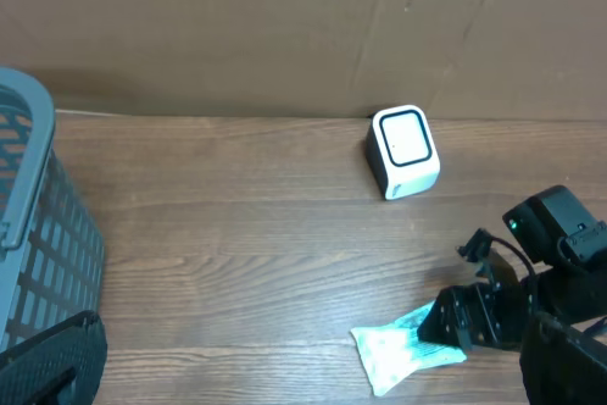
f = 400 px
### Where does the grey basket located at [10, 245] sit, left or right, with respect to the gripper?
left

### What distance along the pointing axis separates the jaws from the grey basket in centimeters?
about 17.2 centimetres

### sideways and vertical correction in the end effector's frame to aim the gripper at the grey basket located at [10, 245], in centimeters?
22.2 centimetres left; 9.0 centimetres down

